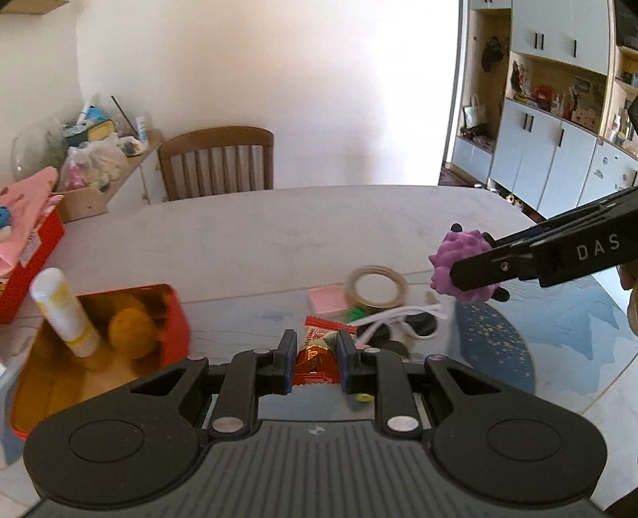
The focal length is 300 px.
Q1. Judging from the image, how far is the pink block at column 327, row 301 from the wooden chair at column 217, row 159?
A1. about 0.940 m

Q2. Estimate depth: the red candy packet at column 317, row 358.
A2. about 0.130 m

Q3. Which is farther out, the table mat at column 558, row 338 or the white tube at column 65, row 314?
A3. the table mat

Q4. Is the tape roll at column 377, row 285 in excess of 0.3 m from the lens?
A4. yes

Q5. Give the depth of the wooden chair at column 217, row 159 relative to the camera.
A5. about 1.073 m

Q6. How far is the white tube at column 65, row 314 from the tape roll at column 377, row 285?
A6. about 0.362 m

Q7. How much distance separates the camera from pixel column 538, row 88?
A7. about 1.683 m

